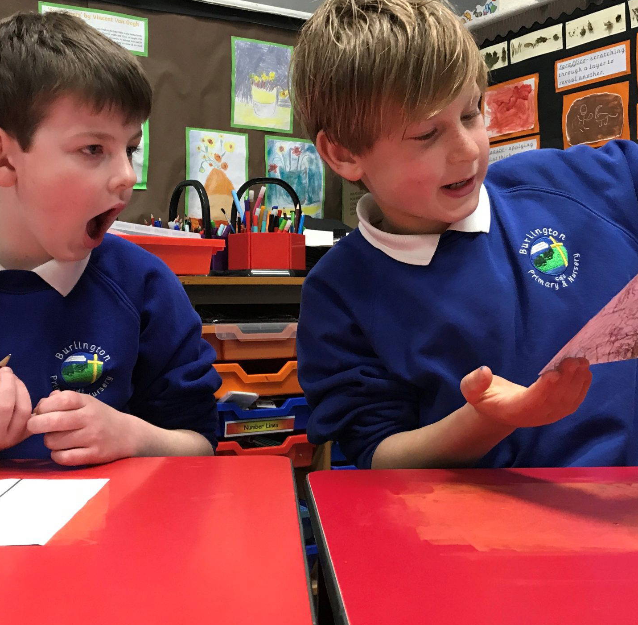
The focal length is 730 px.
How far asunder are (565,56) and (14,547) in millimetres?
1911

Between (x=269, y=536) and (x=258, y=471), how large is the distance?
15 centimetres

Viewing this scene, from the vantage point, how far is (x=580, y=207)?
0.84 meters

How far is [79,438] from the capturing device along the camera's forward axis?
633 millimetres

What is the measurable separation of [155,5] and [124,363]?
1543 mm

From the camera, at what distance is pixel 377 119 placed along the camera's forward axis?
0.76 meters

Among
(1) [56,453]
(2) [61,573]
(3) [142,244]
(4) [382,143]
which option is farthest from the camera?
(3) [142,244]

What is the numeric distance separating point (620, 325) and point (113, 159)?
1.84 ft

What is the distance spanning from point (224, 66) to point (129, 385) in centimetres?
155

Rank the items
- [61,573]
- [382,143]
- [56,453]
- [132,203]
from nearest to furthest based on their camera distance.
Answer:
[61,573], [56,453], [382,143], [132,203]

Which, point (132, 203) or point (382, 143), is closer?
point (382, 143)

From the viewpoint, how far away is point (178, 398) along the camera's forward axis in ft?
2.92

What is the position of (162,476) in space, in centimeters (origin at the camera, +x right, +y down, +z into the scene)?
(-12, 13, 58)

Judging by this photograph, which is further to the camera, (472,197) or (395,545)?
(472,197)

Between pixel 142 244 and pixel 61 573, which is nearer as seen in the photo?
pixel 61 573

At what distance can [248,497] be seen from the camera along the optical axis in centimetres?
51

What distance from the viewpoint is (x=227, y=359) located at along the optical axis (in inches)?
68.5

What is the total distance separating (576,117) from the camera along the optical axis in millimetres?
1924

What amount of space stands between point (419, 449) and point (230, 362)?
3.64 feet

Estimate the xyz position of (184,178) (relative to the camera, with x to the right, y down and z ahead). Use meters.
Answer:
(-0.40, -0.39, 2.14)

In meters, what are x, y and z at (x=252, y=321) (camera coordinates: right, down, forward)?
(-0.16, 0.02, 1.80)

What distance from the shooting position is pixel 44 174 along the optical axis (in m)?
0.77

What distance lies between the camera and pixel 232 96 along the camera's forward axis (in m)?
2.20
